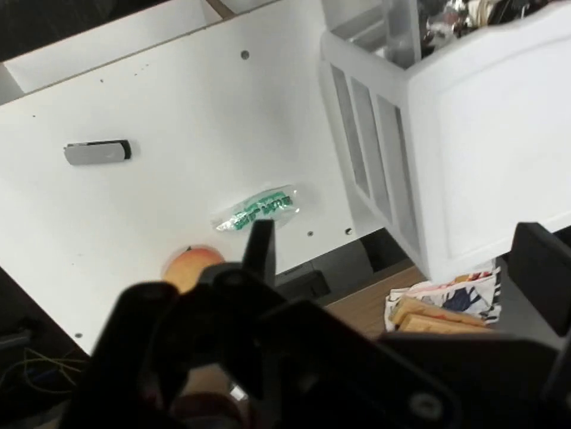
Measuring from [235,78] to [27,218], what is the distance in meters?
0.242

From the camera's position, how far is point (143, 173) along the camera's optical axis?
1.445ft

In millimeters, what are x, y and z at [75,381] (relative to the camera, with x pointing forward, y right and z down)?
(1487, -694, 551)

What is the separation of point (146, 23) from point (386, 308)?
57.8 centimetres

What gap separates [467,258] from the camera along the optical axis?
1.168ft

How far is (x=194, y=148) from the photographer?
44.0cm

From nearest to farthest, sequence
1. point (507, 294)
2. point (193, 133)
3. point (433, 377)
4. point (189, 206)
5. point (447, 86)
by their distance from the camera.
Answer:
point (433, 377)
point (447, 86)
point (193, 133)
point (189, 206)
point (507, 294)

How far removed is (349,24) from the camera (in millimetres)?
416

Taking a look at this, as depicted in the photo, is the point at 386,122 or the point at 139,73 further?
the point at 139,73

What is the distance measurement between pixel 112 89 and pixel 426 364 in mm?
387

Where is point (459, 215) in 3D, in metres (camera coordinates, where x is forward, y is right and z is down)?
(0.331, 0.135, 0.001)

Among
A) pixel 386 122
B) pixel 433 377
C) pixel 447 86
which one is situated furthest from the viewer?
pixel 386 122

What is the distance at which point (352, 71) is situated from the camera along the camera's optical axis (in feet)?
1.170

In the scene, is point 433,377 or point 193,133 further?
point 193,133

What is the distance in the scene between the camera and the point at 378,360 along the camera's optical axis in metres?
0.075

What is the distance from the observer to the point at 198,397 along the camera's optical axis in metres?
0.724

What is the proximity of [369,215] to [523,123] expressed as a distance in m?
0.243

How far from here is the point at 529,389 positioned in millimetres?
78

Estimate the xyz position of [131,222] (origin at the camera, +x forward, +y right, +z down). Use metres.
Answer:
(0.463, -0.160, 0.008)

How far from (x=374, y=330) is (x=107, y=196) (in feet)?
1.593

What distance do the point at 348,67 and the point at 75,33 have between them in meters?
0.979

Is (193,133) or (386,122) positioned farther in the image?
(193,133)

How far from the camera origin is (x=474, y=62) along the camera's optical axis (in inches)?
10.73
